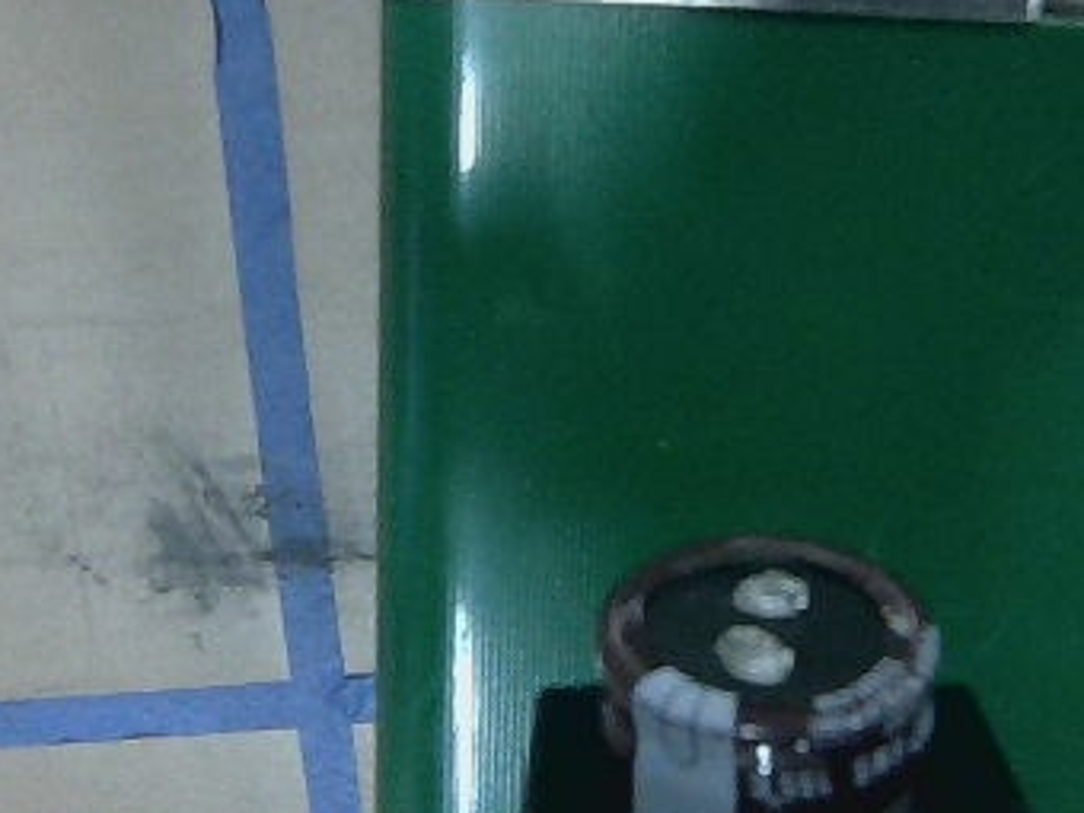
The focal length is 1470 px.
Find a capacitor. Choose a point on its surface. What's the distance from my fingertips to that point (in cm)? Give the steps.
Where the fingertips would meet: pixel (750, 777), depth ~ 16.0 cm
Capacitor: pixel (766, 664), depth ~ 13.6 cm
Ahead = object depth - fingertip depth = 13.6 - 16.0 = -2.4 cm
Right of the fingertips ~ 0.0 cm
Down from the fingertips ~ -1.9 cm
Straight-line distance = sqrt(ahead**2 + right**2 + down**2) = sqrt((-2.4)**2 + 0.0**2 + (-1.9)**2) = 3.1 cm
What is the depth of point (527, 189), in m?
0.18
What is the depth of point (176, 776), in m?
0.28
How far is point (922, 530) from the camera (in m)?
0.20
